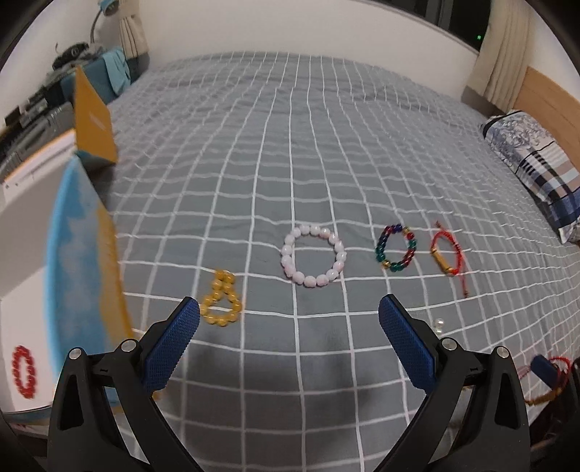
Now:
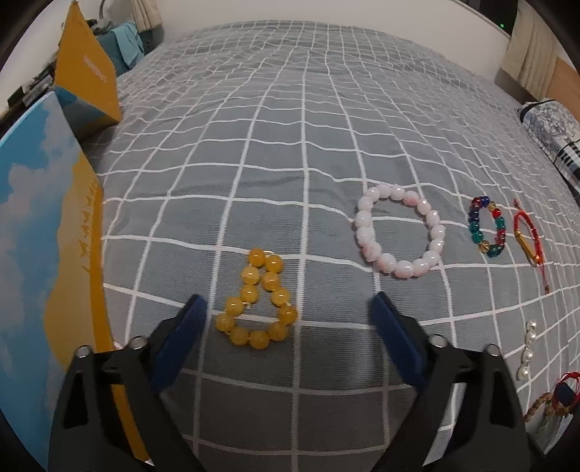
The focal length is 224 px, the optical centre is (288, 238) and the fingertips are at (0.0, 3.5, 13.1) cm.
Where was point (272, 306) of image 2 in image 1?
[228, 301]
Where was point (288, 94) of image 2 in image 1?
[250, 145]
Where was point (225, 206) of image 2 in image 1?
[201, 243]
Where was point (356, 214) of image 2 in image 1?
[283, 246]
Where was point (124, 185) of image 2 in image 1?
[131, 225]
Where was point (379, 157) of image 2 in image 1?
[308, 202]
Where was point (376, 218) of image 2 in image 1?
[297, 249]
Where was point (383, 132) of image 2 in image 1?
[318, 178]
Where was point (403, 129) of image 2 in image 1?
[338, 173]
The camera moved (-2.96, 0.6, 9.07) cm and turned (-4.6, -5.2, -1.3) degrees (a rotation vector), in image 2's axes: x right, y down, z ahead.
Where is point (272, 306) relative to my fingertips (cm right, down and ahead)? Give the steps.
Match in image 1: (228, 301)
Lens distortion: too large to triangulate
Depth by eye ≈ 11.1 cm
Right of the camera = (x - centre x) × depth / focal length = (272 - 288) × 11.1 / 224 = -0.8 cm
Down from the camera = (y - centre y) × depth / focal length = (306 - 238) × 11.1 / 224 = 3.4 cm
Offset = (right, down, depth) - fingertips = (-0.8, 3.4, 11.1) - (0.0, 3.5, 13.1) = (-0.8, -0.1, -2.0) cm
Is that point where the fingertips would close? yes
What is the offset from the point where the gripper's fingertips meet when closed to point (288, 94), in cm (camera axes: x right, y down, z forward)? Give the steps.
Match in image 1: (250, 145)
Lens distortion: too large to triangulate
Depth by eye ≈ 25.6 cm
Right of the camera ≈ 0.0 cm
Down from the camera ≈ -19.4 cm
Offset = (right, down, depth) - fingertips = (0.0, -19.4, 25.6) - (0.0, 3.5, 13.1) = (0.0, -22.9, 12.5) cm
Is that point where the fingertips would close? no
